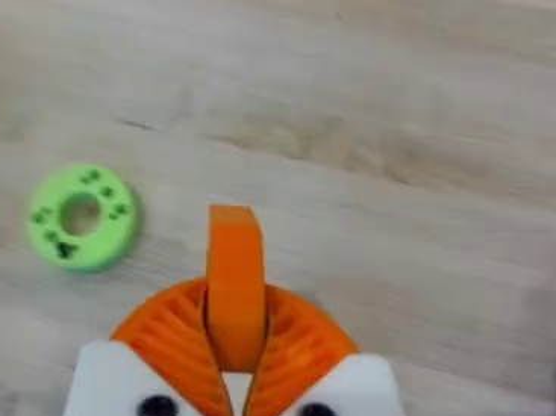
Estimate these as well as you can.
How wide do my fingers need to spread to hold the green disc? Looks like 3.6 inches.
